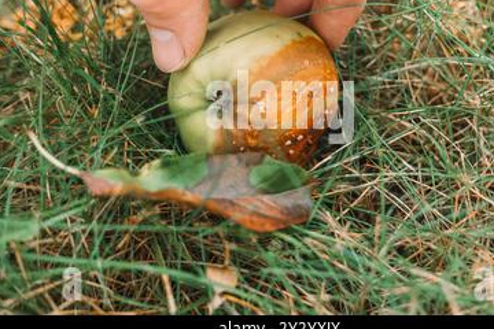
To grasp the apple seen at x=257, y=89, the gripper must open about 55 mm.
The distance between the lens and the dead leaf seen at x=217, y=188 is 290 mm.
